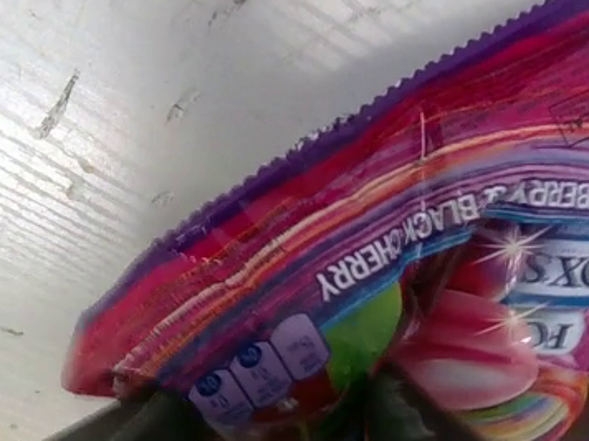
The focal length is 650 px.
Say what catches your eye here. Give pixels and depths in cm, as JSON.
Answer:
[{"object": "pink packet", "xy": [462, 299], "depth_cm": 12.9}]

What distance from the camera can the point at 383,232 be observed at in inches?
4.73

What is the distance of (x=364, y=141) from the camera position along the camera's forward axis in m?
0.127

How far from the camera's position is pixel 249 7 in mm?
135

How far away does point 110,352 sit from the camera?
0.125 m

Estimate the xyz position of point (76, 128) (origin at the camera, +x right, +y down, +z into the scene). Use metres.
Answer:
(-0.045, -0.019, 0.139)

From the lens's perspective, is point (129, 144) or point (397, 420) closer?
point (397, 420)

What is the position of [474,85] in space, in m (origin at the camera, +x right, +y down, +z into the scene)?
(0.035, -0.026, 0.130)

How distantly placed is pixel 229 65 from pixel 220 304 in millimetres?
50

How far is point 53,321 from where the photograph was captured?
15.2cm

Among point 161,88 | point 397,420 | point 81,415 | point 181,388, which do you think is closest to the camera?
point 397,420

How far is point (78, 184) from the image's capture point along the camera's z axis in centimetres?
14.2

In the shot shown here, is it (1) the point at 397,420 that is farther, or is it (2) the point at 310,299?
(2) the point at 310,299

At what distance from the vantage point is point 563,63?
13.2 cm

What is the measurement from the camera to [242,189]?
0.128 meters

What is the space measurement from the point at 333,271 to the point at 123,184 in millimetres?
53

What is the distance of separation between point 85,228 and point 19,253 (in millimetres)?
16

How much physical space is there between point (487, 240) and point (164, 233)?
71 millimetres
